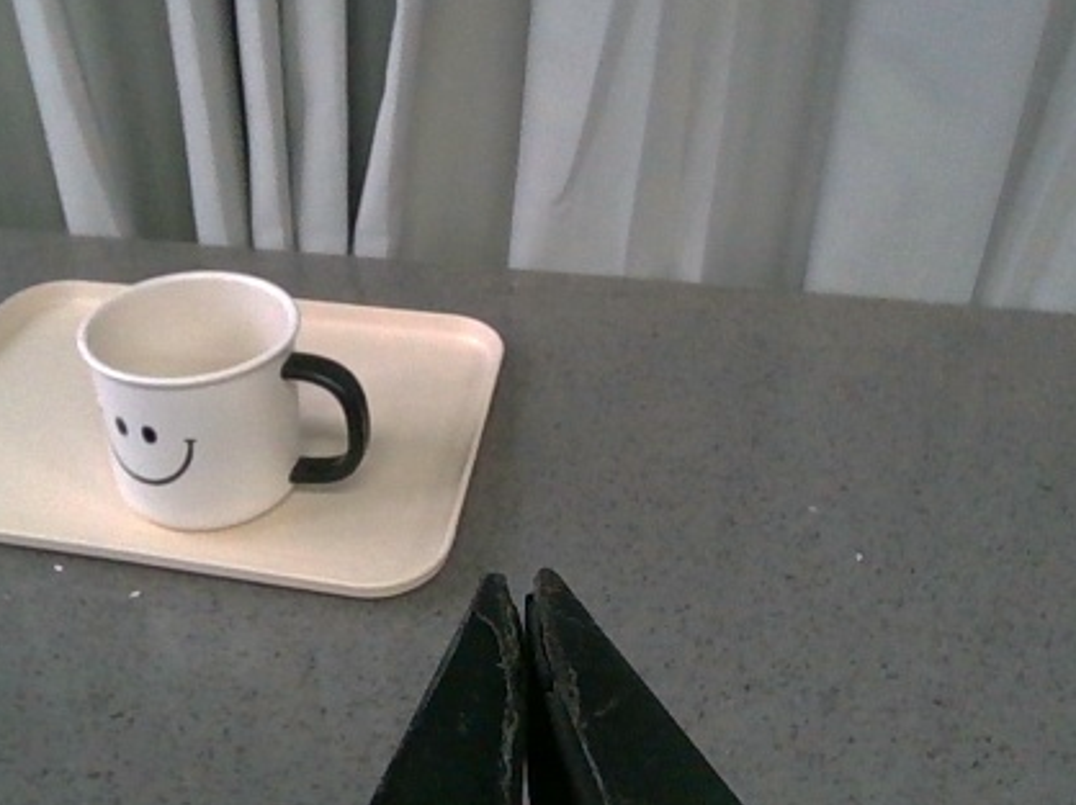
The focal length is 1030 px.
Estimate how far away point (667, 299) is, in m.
0.668
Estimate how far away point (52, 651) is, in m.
0.411
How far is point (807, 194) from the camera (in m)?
0.644
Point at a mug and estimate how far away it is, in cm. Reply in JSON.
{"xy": [217, 435], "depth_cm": 43.6}
